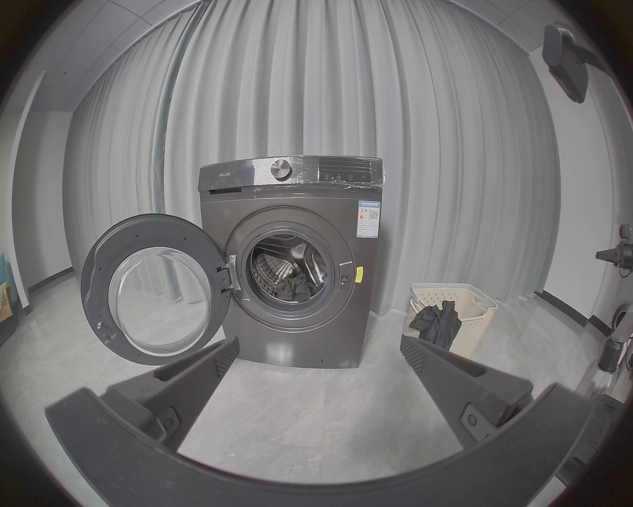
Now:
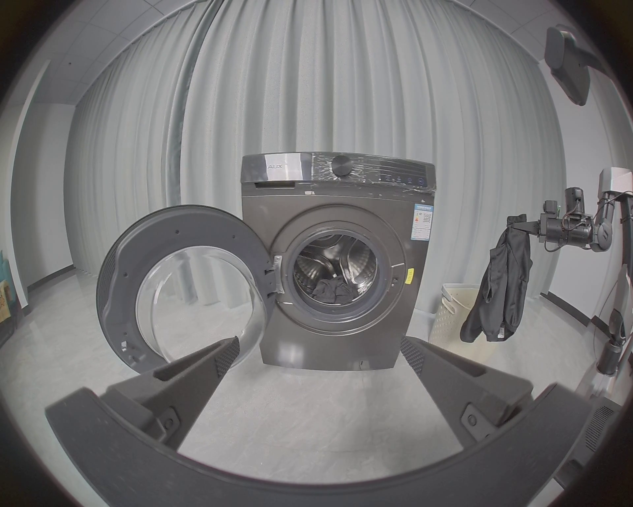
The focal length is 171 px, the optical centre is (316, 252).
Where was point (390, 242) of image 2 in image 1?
[335, 240]
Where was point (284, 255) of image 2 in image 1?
[238, 254]
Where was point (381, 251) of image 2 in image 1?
[326, 250]
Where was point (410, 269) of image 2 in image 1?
[359, 268]
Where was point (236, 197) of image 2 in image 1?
hidden
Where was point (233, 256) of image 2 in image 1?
[186, 255]
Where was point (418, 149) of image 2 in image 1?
[388, 146]
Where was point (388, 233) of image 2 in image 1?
[332, 232]
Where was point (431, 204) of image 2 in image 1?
[378, 200]
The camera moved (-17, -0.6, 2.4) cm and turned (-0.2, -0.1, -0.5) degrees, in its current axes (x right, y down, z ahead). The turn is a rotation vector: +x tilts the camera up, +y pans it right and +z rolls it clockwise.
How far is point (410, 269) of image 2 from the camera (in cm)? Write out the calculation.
Match in image 1: (359, 268)
Lens distortion: too large to triangulate
Depth ≈ 52.1 cm
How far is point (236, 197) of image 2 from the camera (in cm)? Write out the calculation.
Match in image 1: hidden, so can't triangulate
Depth ≈ 93.8 cm
